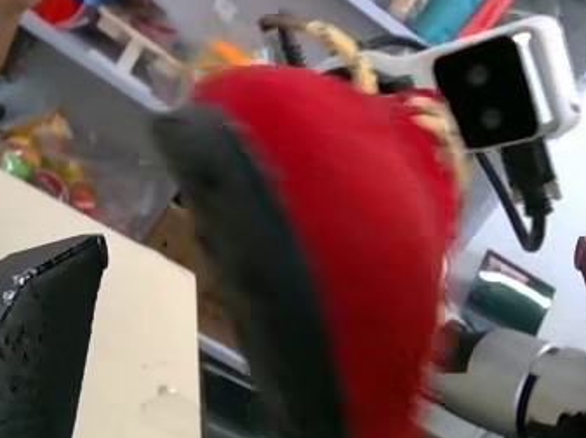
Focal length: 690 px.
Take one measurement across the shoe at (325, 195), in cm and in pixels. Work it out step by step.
Actual span ≈ 6.7 cm
Opposite edges: (273, 66), (416, 420)
Span in pixels = √((416 − 273)² + (420 − 66)²) = 382 px
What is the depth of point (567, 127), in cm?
26.0
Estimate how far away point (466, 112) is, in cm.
26.4
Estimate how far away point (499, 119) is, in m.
0.262
